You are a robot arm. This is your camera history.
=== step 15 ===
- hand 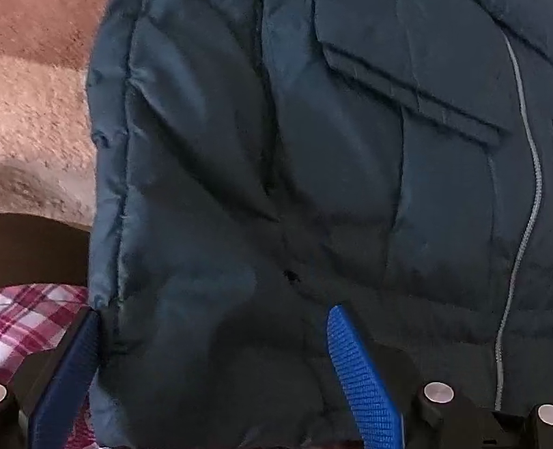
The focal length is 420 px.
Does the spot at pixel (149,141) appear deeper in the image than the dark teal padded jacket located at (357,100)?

no

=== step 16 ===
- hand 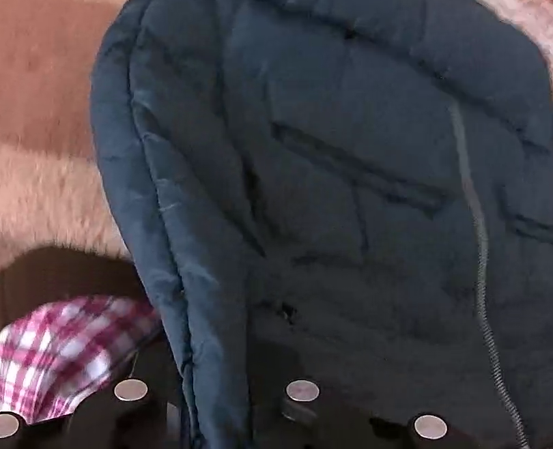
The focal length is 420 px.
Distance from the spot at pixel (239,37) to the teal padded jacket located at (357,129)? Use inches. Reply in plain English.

Around 3.4 in, point to point.

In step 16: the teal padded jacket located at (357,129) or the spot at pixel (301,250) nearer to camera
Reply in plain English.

The spot at pixel (301,250) is nearer.

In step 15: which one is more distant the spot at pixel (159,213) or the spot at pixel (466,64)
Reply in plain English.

The farther one is the spot at pixel (466,64).

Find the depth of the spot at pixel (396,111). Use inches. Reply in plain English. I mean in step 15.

I'd say 7.2 in.

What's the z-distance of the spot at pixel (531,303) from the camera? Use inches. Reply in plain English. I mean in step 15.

Roughly 8.3 in from the viewpoint.

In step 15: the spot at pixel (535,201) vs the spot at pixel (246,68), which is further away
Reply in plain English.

The spot at pixel (535,201) is farther.

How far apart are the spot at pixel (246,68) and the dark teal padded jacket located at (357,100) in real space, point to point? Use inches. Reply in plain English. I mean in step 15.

Roughly 2.0 in in a straight line.

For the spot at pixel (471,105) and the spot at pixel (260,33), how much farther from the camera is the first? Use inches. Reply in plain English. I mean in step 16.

Estimated 2.5 in.

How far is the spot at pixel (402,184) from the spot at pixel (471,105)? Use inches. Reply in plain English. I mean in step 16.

Somewhere around 5.1 in.

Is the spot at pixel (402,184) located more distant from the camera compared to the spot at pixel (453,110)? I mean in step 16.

no

